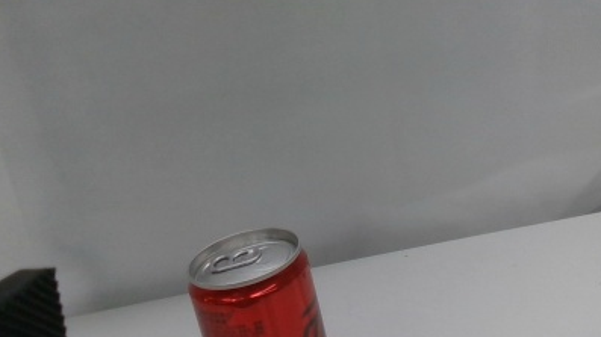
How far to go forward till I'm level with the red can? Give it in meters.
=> 0.15m
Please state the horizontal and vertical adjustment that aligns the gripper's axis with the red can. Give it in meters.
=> 0.03m left, then 0.11m down
